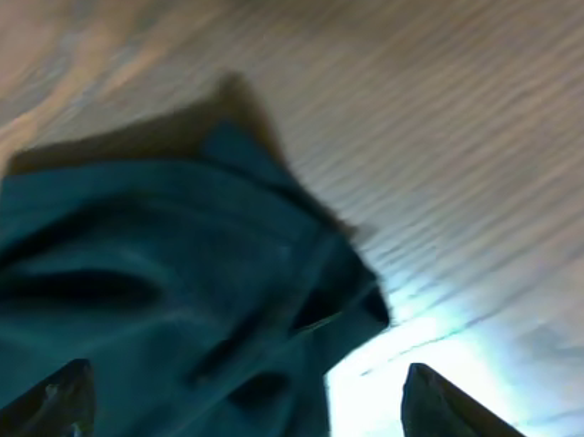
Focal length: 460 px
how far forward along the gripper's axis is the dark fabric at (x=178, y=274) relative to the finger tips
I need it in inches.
3.9 inches
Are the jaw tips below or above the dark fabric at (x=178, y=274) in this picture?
below
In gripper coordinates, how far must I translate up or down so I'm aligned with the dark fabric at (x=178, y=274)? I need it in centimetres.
down 2.8 centimetres
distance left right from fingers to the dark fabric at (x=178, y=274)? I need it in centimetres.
left 3.1 centimetres
